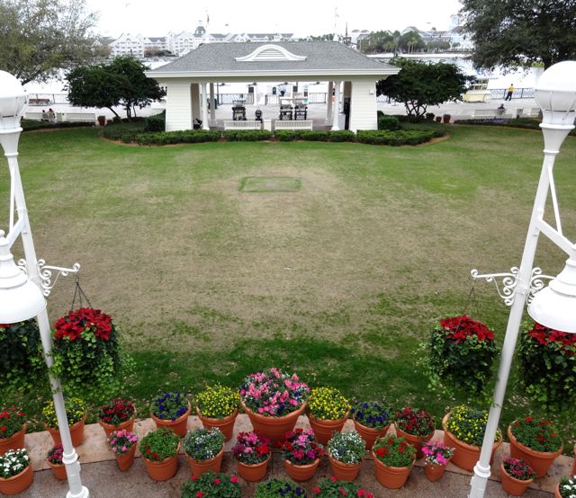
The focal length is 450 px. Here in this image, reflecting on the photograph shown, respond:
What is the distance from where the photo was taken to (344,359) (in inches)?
235

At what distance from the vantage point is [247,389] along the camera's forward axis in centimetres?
447

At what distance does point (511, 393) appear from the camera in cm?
534

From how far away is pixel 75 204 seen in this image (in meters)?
11.8

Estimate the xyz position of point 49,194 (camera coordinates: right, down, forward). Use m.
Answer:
(-6.70, -1.53, 12.56)

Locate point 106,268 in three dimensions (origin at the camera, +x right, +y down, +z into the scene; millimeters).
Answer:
(-3394, 362, 8391)

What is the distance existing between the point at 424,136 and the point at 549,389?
17.5 m

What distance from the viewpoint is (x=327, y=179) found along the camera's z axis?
1413cm

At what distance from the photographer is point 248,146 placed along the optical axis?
18.6 m

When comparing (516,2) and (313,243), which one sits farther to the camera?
(516,2)

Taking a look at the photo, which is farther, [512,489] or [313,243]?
[313,243]

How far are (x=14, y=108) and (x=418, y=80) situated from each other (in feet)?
72.9

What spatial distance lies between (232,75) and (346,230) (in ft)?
43.3

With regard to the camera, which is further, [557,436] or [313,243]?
[313,243]

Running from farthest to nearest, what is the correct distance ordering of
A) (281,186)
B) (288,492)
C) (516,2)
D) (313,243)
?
(516,2) → (281,186) → (313,243) → (288,492)

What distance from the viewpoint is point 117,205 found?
38.8ft

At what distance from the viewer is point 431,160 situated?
16438mm

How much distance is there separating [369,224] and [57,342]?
26.8 ft

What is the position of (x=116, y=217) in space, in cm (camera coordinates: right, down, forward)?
(-420, -78, 1098)

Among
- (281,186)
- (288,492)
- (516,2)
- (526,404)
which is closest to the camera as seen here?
(288,492)

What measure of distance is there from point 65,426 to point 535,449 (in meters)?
4.09

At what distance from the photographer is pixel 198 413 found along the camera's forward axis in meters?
4.50

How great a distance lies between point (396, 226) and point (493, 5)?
54.5 feet
